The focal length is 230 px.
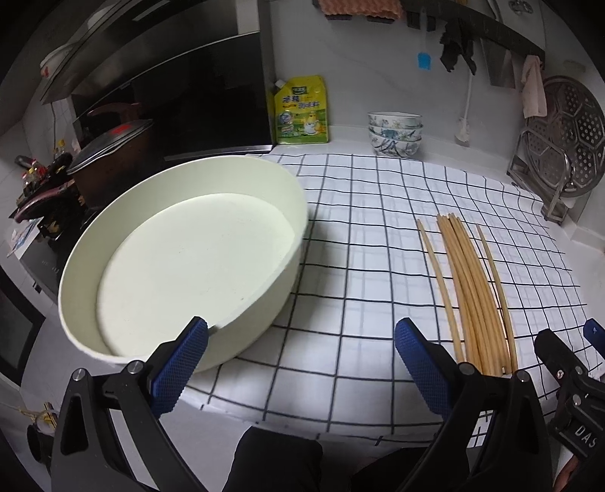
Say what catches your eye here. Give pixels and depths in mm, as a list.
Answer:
- cream round basin (182, 261): 231 mm

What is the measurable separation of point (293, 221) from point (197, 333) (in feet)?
0.571

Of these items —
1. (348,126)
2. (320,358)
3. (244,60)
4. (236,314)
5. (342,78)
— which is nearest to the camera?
(236,314)

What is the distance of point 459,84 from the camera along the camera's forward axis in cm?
34.3

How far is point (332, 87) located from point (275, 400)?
0.591 m

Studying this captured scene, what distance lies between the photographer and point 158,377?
2.37 inches

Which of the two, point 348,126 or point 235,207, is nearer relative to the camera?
point 235,207

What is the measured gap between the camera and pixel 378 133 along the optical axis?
1.301 ft

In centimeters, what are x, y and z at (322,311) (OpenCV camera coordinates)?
(1.8, 5.3, 20.9)

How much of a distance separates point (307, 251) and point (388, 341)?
133mm

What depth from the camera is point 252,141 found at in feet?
1.659

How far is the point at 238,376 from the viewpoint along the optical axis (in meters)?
0.164

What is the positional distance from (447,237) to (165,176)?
0.406m

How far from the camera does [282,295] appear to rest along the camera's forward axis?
164 mm

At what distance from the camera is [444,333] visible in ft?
0.590

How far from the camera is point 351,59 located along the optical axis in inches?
15.05

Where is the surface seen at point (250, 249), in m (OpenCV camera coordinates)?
(-0.055, -0.005, 0.239)
